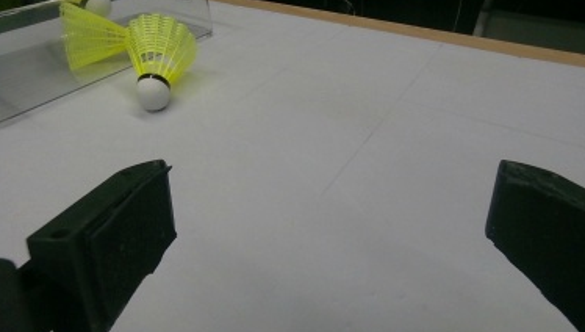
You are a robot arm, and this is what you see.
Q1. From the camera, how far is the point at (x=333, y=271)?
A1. 16.8 cm.

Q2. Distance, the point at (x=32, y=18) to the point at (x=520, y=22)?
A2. 140.9 cm.

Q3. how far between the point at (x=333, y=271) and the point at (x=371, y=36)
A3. 31.7 cm.

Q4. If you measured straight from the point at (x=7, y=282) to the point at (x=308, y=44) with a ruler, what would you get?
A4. 37.3 cm.

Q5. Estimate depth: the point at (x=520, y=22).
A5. 117.0 cm.

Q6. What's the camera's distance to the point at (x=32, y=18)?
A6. 26.3 cm.

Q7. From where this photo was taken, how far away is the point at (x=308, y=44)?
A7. 38.6 cm.

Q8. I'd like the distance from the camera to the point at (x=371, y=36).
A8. 39.9 cm.

